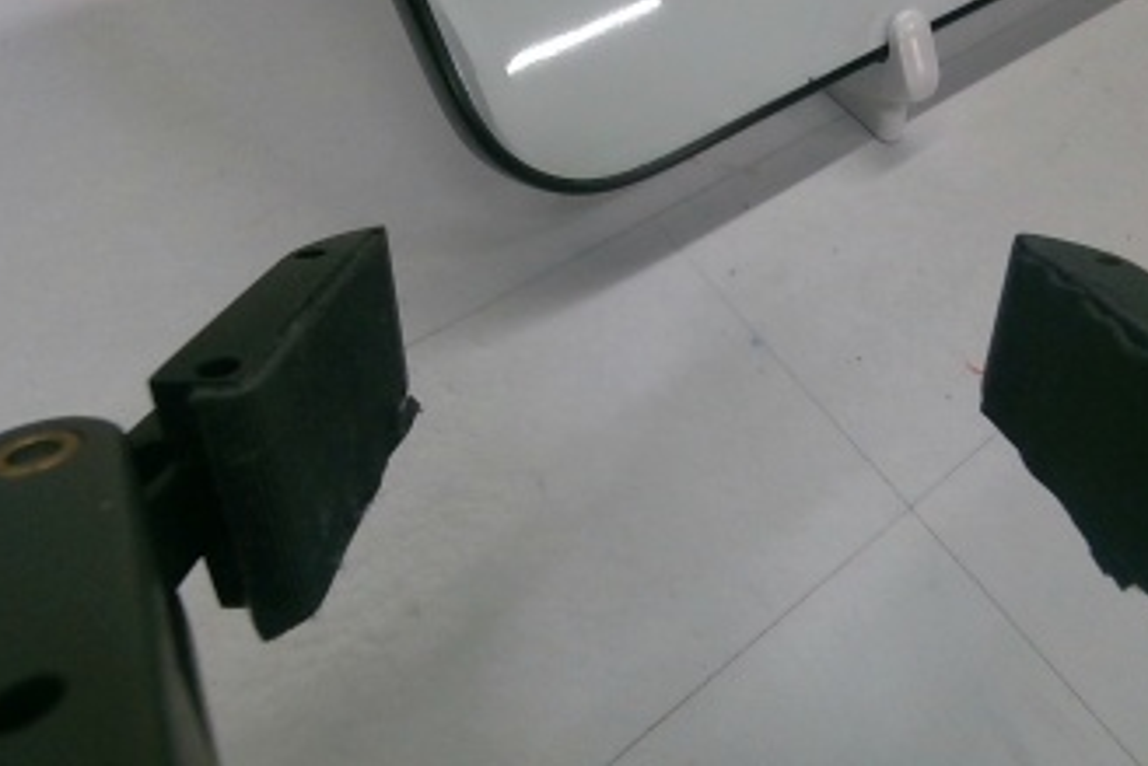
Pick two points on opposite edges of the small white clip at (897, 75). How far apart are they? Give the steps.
Actual size ≈ 2.9 cm
Edge pixels: (858, 120), (932, 37)
Size in the image = sqrt((932 - 858)^2 + (120 - 37)^2) = 111 px
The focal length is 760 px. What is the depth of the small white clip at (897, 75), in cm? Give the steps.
Depth = focal length * actual size / size in the image = 760 * 2.9 / 111 = 19.9 cm
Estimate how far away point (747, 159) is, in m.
0.207
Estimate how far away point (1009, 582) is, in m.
0.156
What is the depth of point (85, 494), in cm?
6.2
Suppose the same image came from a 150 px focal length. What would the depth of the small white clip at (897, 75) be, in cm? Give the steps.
Depth = focal length * actual size / size in the image = 150 * 2.9 / 111 = 3.9 cm
